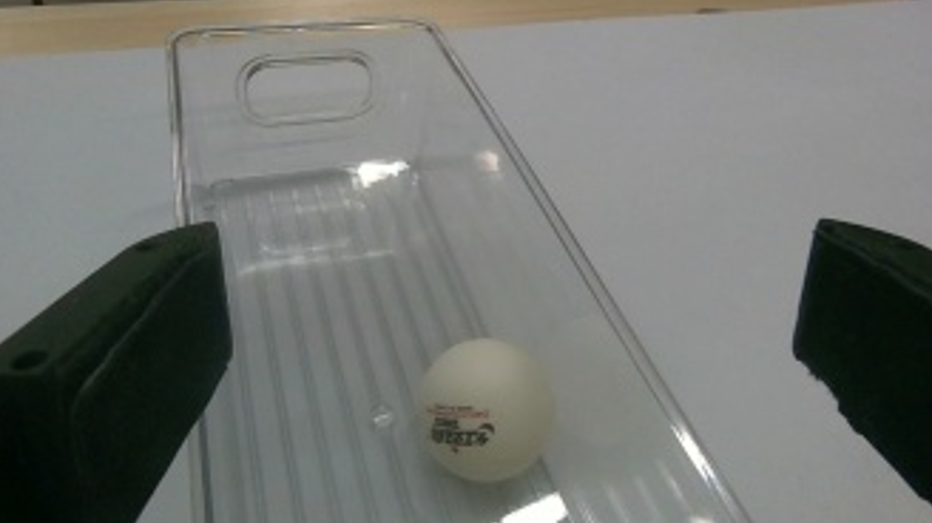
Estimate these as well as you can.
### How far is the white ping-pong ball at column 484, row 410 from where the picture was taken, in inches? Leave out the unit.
6.5

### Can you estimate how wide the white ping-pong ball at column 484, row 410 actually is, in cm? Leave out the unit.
3.6

